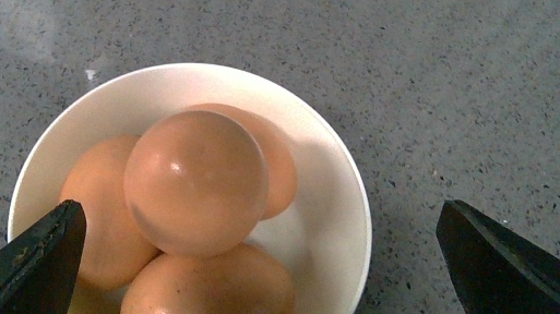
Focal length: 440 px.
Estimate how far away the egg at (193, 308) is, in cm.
13.6
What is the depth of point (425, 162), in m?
0.214
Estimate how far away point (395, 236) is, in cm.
19.1
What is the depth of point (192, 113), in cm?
11.7
